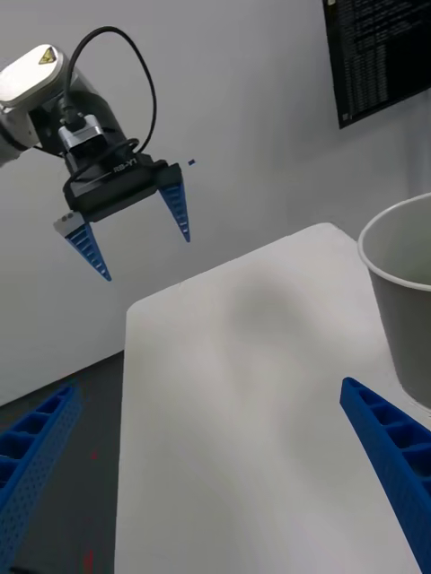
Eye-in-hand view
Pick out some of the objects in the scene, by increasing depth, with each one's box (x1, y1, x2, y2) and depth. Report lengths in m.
- gray bucket: [358, 194, 431, 407]; 0.482 m
- black monitor: [323, 0, 431, 127]; 1.258 m

